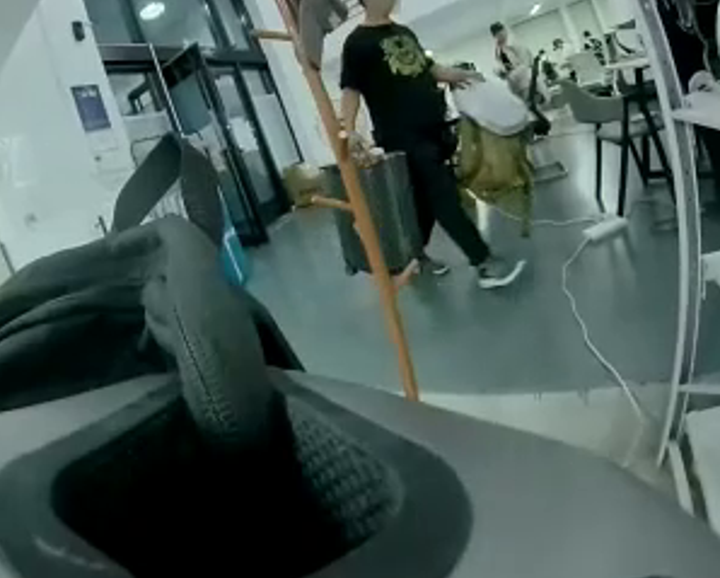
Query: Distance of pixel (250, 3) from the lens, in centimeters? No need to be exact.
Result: 462
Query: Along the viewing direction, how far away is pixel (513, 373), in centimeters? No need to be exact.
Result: 135
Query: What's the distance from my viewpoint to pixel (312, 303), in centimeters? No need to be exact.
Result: 229
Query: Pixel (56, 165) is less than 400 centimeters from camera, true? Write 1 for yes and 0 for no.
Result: 1
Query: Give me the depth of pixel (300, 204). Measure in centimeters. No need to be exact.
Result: 499
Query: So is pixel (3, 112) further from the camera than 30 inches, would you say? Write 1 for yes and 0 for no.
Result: 1
